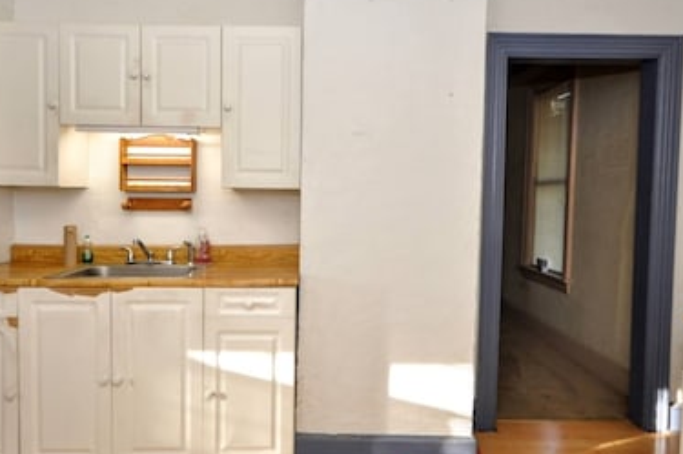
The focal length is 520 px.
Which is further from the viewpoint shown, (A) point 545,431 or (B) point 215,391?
(A) point 545,431

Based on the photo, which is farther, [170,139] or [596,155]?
[596,155]

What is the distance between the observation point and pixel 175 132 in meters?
2.62

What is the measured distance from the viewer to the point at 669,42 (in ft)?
9.67

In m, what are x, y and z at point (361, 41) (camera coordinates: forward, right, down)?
(2.39, 0.09, -0.86)

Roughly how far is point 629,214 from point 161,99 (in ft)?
9.91

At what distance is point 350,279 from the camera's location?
245 centimetres

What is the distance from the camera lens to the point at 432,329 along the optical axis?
2.48 meters

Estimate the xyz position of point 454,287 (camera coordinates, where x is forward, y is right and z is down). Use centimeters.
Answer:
(247, 52, 28)

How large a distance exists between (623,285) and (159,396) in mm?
3022

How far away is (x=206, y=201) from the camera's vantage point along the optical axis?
9.54 ft

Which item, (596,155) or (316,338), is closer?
(316,338)

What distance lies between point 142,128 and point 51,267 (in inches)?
36.4

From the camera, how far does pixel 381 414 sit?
250 centimetres

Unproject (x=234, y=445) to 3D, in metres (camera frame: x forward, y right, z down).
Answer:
(2.34, -0.49, 0.98)

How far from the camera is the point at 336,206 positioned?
2427mm

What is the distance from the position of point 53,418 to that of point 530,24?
310cm

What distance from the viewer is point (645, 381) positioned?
3060 mm

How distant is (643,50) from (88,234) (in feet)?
10.8

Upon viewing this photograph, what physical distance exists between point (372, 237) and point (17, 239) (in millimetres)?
2004

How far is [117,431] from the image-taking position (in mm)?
2291

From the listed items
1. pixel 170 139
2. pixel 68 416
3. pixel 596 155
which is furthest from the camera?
pixel 596 155

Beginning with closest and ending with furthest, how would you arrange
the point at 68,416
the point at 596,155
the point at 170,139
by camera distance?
the point at 68,416 → the point at 170,139 → the point at 596,155
